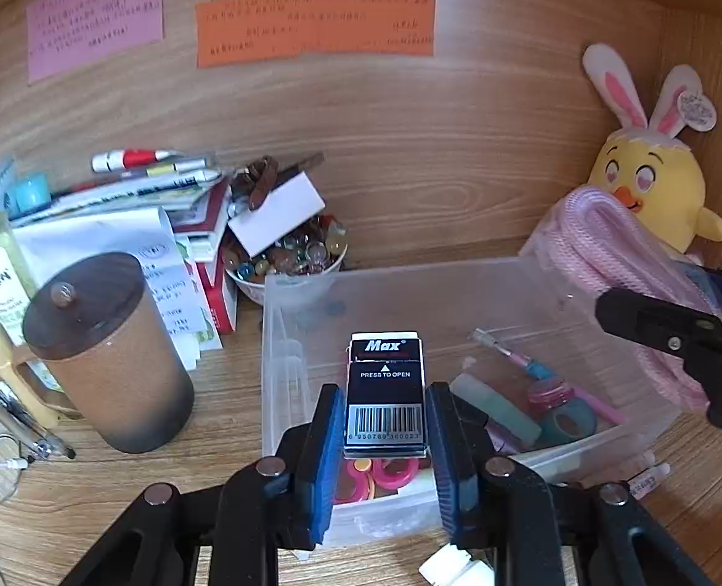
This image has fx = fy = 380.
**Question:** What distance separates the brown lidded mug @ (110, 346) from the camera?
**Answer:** 16.8 centimeters

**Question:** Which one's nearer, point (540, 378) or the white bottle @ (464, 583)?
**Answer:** The white bottle @ (464, 583)

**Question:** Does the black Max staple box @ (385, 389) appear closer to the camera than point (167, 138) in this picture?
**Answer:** Yes

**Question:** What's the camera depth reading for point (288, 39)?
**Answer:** 26.3 centimeters

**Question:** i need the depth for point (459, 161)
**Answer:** 36.6 centimeters

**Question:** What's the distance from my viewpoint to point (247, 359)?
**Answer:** 29.2 centimeters

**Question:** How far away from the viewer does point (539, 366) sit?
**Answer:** 25.9 centimeters

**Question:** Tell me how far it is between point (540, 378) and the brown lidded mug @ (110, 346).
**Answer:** 28.5 centimeters

